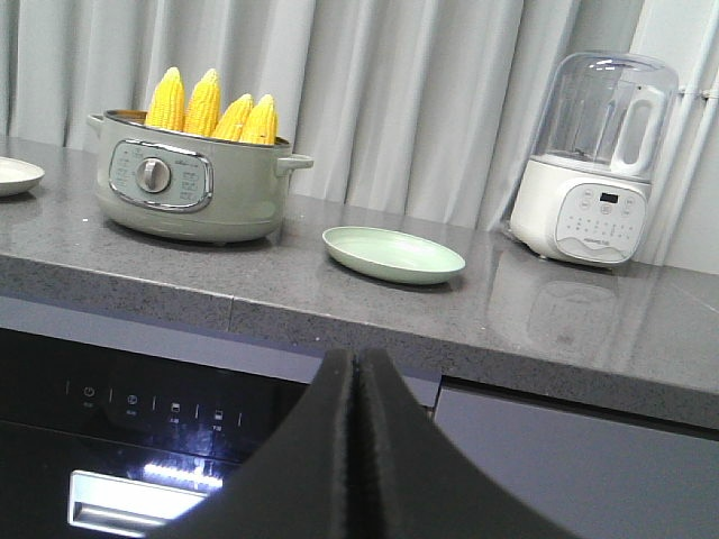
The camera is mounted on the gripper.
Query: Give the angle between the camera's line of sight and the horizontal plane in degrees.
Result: 17
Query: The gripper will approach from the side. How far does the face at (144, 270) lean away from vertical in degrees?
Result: 90
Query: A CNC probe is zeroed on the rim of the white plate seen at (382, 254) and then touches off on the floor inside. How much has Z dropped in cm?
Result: 2.4
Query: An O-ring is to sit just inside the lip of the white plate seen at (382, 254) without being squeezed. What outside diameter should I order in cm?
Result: 18.4
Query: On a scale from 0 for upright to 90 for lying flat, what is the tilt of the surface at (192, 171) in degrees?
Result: 9
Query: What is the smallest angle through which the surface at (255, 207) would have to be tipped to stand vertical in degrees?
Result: 3
